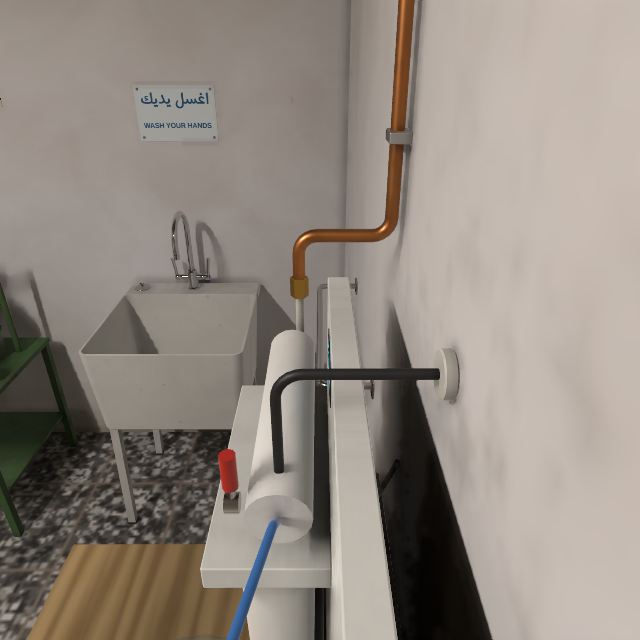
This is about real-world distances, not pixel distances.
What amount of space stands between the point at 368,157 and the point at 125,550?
985 millimetres

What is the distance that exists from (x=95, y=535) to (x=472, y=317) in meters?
2.184

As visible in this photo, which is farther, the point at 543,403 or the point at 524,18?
the point at 524,18

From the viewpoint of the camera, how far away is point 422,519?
1.798 ft

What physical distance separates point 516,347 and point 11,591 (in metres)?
2.238

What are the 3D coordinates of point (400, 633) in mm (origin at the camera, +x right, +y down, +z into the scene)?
(110, 427, 685)

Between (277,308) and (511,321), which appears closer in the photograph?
(511,321)

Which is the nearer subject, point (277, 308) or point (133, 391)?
point (133, 391)

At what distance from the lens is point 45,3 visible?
1.739 metres

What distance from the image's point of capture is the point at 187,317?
2159mm

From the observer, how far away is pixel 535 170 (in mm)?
261

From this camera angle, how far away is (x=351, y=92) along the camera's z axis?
5.660 feet

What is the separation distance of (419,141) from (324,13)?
1479 mm

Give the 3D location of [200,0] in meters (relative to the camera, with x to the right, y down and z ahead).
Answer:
(-0.412, -1.101, 1.736)

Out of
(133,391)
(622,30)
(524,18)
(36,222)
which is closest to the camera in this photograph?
(622,30)

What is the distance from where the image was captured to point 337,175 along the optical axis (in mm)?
2016

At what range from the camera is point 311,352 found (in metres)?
0.688

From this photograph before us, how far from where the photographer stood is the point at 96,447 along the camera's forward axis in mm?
2534

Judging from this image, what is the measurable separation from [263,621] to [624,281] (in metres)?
0.552

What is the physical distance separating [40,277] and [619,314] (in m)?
2.445

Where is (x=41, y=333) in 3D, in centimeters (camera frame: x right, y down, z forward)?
(-130.3, 6.3, 235.5)

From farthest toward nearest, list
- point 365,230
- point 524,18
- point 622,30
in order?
point 365,230
point 524,18
point 622,30

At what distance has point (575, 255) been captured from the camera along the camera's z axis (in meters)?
0.221
